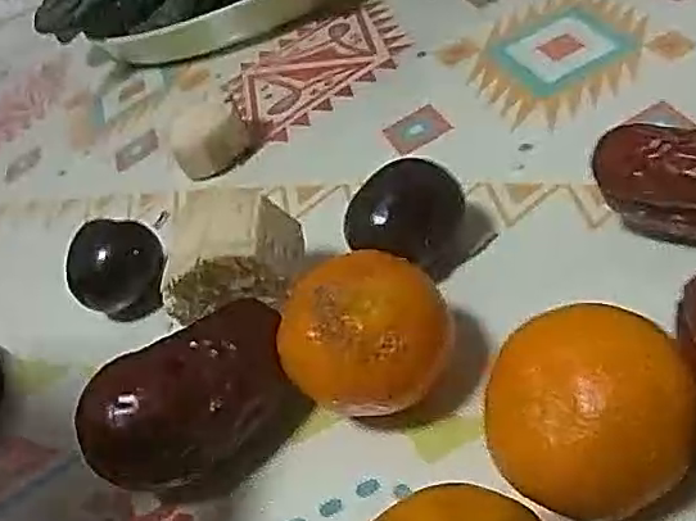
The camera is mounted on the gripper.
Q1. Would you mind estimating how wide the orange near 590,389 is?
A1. I'd say 34 mm.

